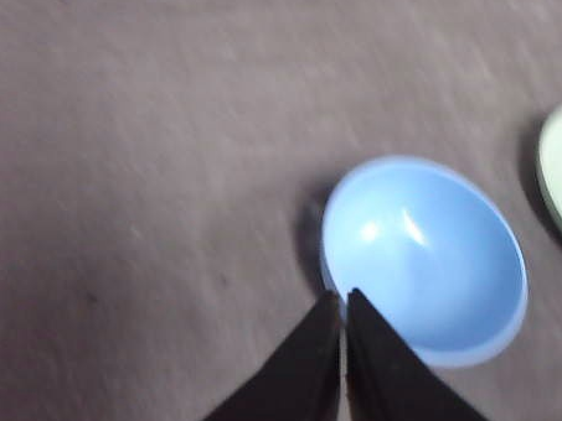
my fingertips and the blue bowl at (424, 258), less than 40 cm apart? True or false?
true
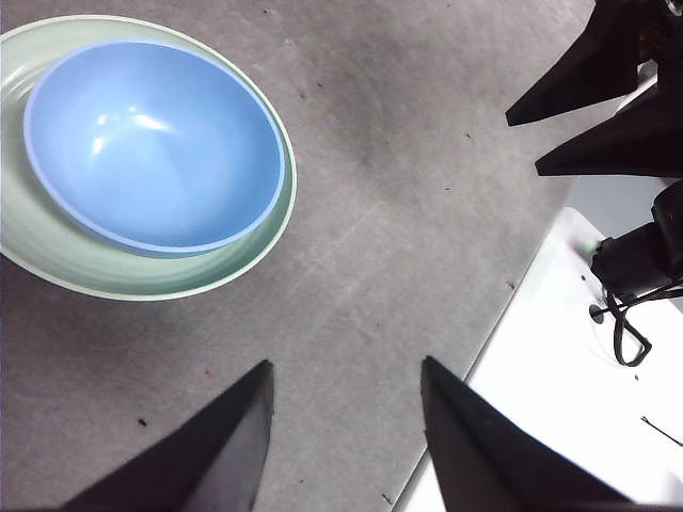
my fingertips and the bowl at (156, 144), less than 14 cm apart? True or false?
false
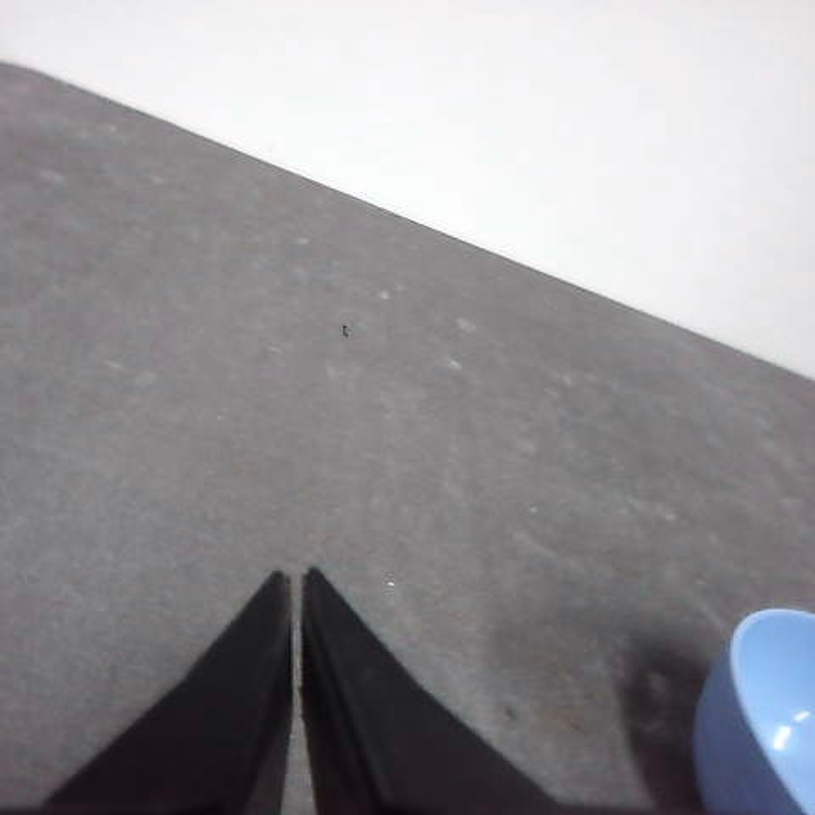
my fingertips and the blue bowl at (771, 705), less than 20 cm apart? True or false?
false
